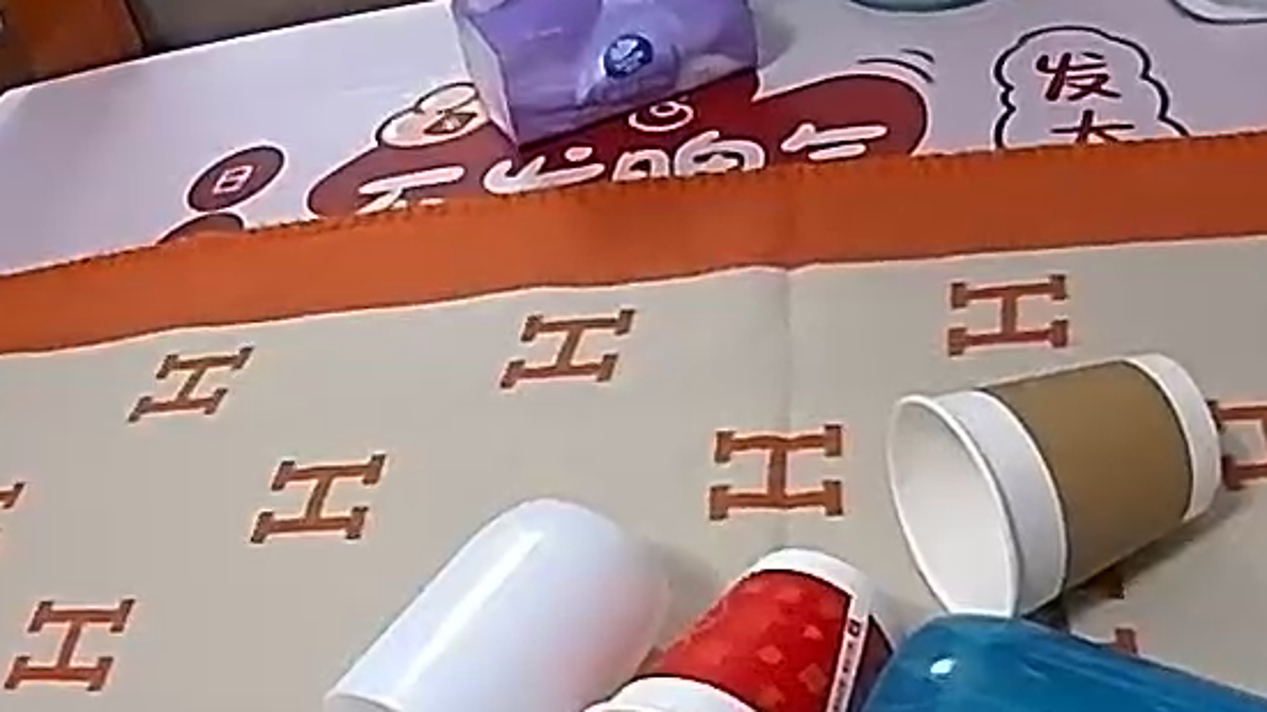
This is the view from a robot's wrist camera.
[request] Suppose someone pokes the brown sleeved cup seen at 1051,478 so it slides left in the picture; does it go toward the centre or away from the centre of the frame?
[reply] toward the centre
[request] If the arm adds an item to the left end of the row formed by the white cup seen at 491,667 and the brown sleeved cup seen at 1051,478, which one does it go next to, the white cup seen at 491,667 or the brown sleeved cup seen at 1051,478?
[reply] the white cup
